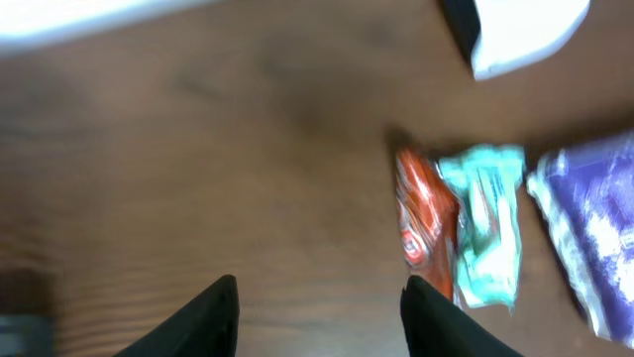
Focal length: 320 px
If the purple package were moved slightly leftward in the frame, would it get farther from the green packet at pixel column 480, row 174 in the image?
No.
If the green packet at pixel column 480, row 174 were spun around to face directly away from the purple package, which side of the picture would it be facing, right or left?
Left.
